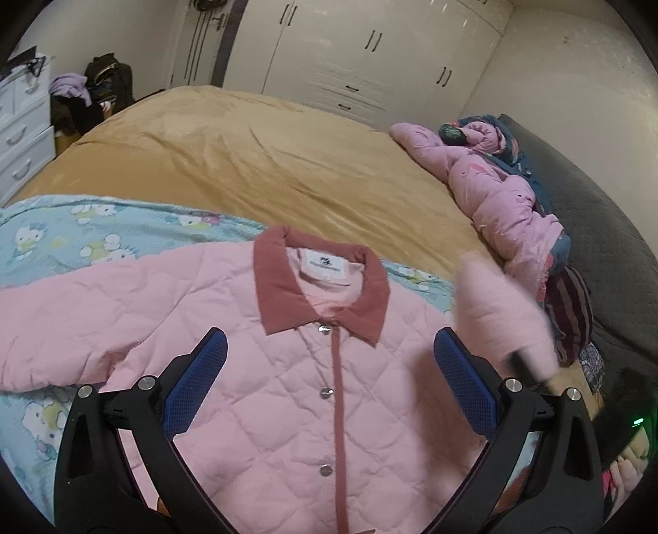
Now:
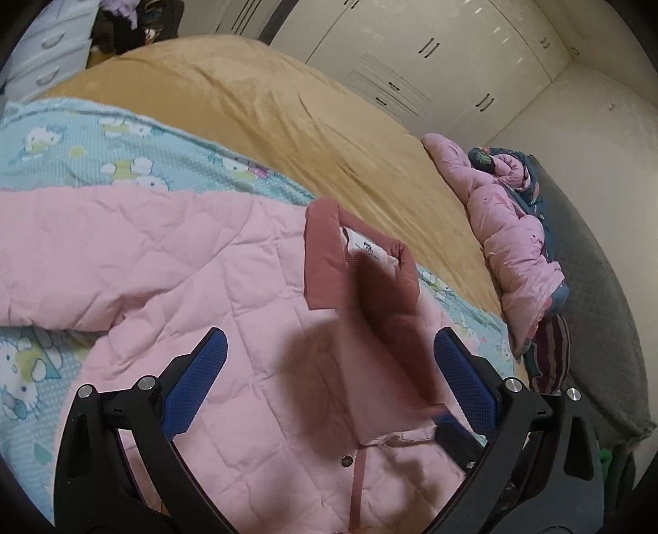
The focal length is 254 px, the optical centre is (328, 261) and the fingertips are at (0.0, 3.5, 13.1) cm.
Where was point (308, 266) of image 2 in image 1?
[260, 295]
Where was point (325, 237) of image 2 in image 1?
[273, 265]
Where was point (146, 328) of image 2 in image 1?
[130, 374]
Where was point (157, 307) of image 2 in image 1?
[135, 356]
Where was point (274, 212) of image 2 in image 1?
[221, 256]
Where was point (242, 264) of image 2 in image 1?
[199, 308]
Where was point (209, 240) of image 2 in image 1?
[168, 294]
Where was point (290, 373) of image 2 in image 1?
[257, 393]
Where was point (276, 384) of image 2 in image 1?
[244, 406]
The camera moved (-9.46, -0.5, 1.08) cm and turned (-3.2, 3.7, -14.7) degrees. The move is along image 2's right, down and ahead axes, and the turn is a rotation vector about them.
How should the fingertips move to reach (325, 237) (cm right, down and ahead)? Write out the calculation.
Match in image 1: (273, 265)
Lens distortion: small
Corrected for the turn = (273, 265) rotated by (3.2, -3.7, 14.7) degrees = (258, 234)
Shift in x = 258 − 325 = -67 px
Pixels from centre = 258 − 328 = -70 px
Depth = (focal length × move right − pixels from centre × move ahead) ÷ shift = (254 × (-9.46) − (-70) × 1.08) ÷ (-67) = (-2402.84 − (-75.6)) ÷ (-67) = -2327.24 ÷ (-67) = 34.7 cm
Right of the camera = (x − centre x) × depth ÷ focal length = (325 − 328) × 34.7 ÷ 254 = -0.4 cm
Down from the camera = (y − centre y) × depth ÷ focal length = (237 − 261) × 34.7 ÷ 254 = -3.3 cm
Offset = (right, down, depth) − fingertips = (-0.4, -3.3, 34.7) − (0.0, 3.5, 13.1) = (-0.4, -6.8, 21.6) cm
Between the fingers? no
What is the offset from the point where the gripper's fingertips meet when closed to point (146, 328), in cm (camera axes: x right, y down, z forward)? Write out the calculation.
Match in image 1: (130, 374)
Lens distortion: too large to triangulate
Estimated depth ≈ 17.3 cm
Right of the camera ≈ -15.8 cm
Down from the camera ≈ 5.8 cm
Offset = (right, down, depth) − fingertips = (-15.8, 5.8, 17.3) − (0.0, 3.5, 13.1) = (-15.8, 2.3, 4.2) cm
Between the fingers? no
